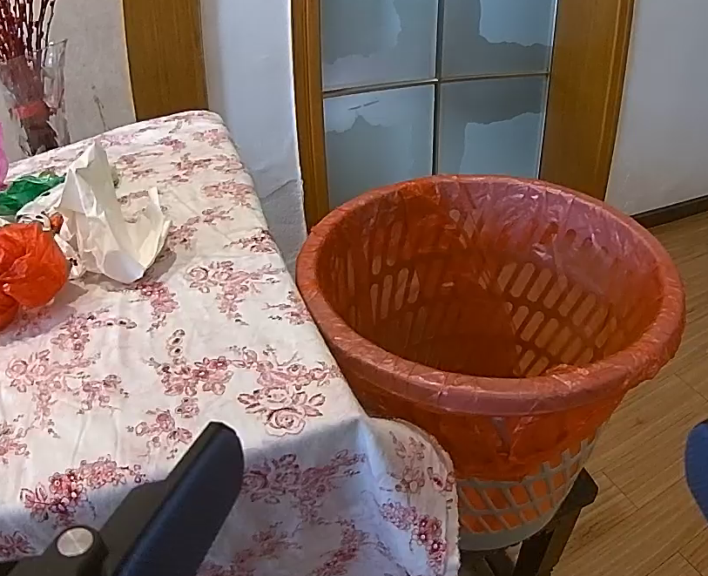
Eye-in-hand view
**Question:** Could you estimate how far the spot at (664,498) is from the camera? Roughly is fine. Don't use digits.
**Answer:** ninety-three centimetres

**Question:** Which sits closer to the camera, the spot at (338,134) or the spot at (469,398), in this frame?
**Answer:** the spot at (469,398)

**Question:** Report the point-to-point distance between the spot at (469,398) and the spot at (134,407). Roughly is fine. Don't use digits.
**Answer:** eighteen centimetres

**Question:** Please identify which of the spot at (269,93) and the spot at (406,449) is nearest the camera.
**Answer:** the spot at (406,449)

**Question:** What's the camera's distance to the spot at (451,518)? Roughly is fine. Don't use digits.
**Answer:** twenty-eight centimetres

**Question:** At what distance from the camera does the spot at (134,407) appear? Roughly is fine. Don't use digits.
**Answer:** twenty-six centimetres

